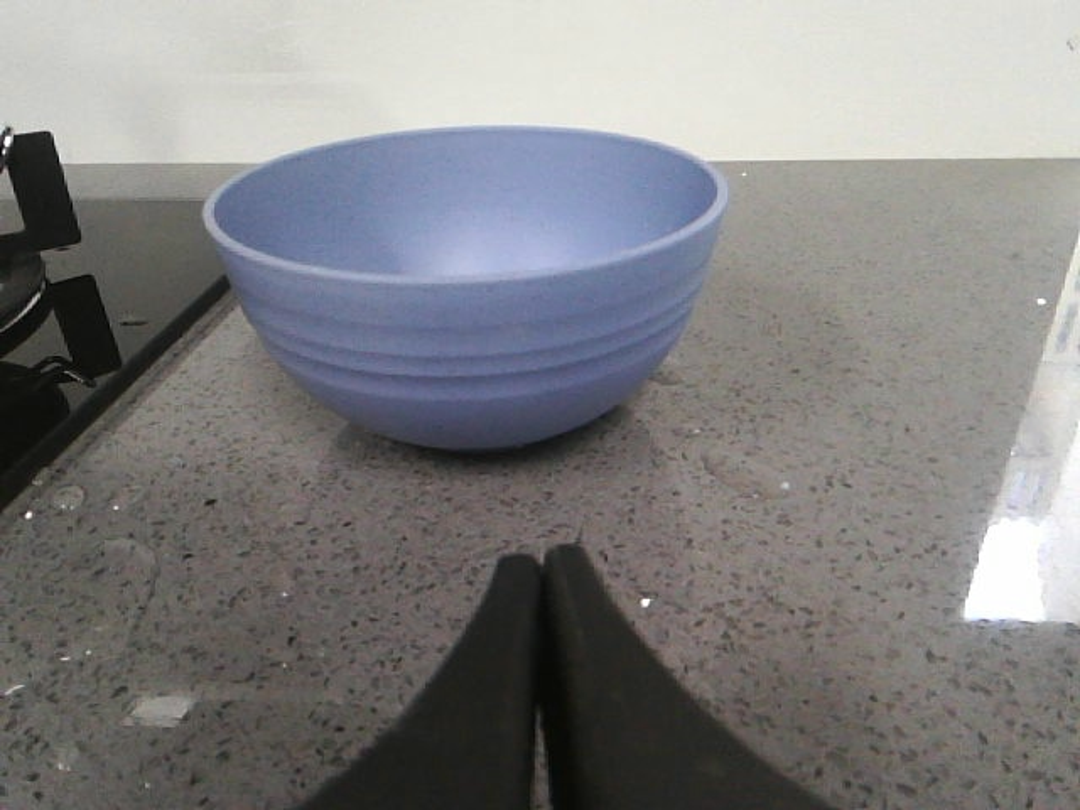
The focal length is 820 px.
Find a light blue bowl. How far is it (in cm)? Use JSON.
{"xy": [469, 287], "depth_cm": 18.5}
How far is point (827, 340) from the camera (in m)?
0.314
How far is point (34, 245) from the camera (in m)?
0.365
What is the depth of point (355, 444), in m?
0.258
